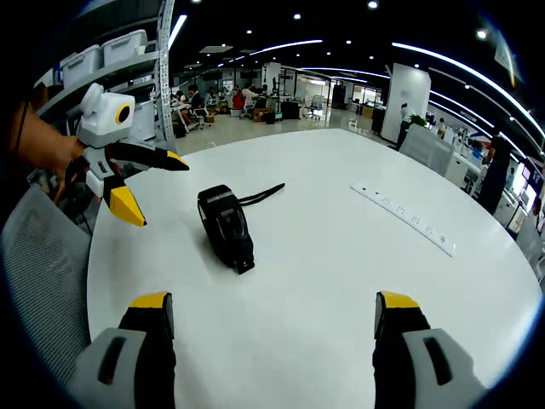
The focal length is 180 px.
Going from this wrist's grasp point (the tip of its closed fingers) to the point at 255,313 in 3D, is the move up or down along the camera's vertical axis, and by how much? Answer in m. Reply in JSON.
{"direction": "down", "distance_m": 0.052}

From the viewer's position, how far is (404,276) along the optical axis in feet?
0.681

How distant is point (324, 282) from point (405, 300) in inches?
5.43

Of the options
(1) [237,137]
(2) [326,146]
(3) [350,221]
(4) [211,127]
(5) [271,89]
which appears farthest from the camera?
(5) [271,89]

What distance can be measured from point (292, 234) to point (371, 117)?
6287mm

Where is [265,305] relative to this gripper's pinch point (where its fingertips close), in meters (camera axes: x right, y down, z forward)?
(-0.015, 0.046, 0.060)

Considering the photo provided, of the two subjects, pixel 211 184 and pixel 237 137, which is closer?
pixel 211 184

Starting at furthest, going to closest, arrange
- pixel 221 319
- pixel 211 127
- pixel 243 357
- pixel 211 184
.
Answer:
pixel 211 127, pixel 211 184, pixel 221 319, pixel 243 357

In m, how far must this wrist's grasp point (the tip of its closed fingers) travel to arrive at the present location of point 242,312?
0.084

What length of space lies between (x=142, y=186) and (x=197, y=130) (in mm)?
4061

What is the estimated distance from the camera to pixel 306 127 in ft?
12.990

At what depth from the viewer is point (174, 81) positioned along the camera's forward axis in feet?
13.886

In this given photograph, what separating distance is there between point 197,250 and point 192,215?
8.6 centimetres

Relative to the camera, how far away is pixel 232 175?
1.383ft

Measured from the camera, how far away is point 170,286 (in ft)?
0.623

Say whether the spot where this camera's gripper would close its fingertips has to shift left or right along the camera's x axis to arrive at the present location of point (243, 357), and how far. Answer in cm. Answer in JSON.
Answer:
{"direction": "left", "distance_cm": 3.6}

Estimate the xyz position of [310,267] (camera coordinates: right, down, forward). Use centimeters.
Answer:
(4.7, 7.6, 22.8)

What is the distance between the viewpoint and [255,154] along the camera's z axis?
1.744 feet

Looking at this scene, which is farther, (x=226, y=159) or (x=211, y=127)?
(x=211, y=127)

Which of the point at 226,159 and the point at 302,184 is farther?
the point at 226,159

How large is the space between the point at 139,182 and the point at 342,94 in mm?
6522

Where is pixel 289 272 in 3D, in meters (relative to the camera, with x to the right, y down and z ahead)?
(0.018, 0.079, 0.222)

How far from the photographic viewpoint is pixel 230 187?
379mm

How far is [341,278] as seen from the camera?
215 millimetres

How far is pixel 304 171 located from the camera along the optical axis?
448 mm

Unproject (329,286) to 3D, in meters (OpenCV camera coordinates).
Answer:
(0.069, 0.095, 0.205)

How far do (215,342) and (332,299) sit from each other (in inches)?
5.63
